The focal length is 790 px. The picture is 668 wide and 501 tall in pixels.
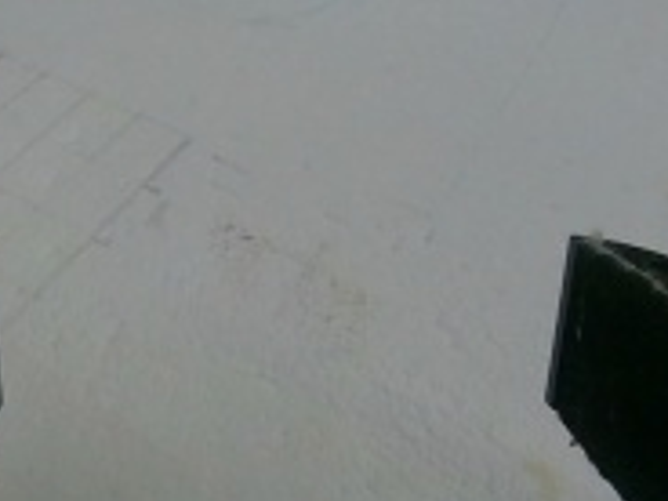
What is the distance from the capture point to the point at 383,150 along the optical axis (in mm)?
244

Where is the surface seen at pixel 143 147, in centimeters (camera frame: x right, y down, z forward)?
(-5.8, -3.1, 23.3)

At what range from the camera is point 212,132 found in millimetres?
240

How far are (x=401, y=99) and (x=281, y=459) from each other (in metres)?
0.131

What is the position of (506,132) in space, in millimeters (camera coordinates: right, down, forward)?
(51, -36, 256)

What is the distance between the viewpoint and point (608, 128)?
0.861ft

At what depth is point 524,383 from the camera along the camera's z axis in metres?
0.198

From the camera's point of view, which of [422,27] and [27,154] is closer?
[27,154]

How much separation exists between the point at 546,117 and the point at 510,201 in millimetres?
42

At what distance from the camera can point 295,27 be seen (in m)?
0.281

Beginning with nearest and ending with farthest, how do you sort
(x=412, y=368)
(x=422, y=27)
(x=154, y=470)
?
(x=154, y=470)
(x=412, y=368)
(x=422, y=27)

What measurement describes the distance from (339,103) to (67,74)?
9.0cm

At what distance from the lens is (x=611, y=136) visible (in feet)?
0.853

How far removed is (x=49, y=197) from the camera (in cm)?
21.5

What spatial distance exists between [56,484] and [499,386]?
105mm

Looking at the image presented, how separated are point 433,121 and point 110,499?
0.152 m

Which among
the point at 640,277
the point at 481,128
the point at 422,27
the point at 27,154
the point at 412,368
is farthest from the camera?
the point at 422,27

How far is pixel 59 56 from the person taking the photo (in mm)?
256

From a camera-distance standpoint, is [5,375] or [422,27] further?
[422,27]

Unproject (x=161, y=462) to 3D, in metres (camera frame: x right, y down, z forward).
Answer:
(-0.038, 0.047, 0.170)

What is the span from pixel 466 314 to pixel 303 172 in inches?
2.47

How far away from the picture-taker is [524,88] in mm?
271

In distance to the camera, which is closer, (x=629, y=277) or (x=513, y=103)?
(x=629, y=277)
